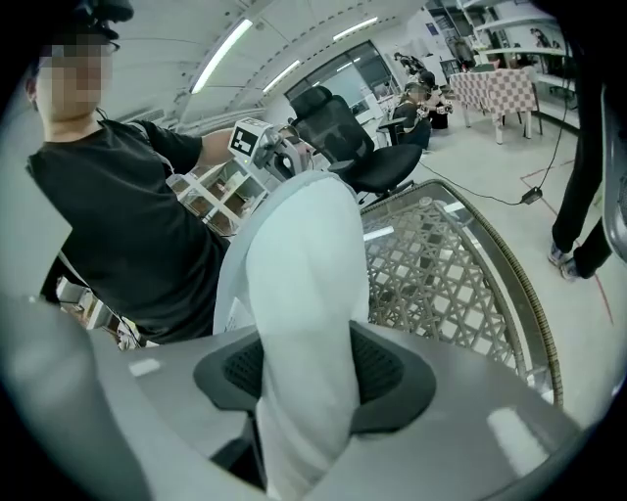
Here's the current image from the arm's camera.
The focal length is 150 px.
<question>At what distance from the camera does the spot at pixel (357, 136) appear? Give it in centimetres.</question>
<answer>about 97.3 centimetres</answer>
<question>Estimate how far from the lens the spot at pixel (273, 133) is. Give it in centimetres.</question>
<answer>about 25.5 centimetres</answer>
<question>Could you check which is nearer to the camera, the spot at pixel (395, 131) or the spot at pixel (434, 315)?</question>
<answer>the spot at pixel (434, 315)</answer>
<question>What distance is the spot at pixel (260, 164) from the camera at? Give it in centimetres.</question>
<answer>about 31.4 centimetres</answer>
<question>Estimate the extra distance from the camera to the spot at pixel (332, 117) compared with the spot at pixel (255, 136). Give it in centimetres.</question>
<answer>about 64.7 centimetres</answer>
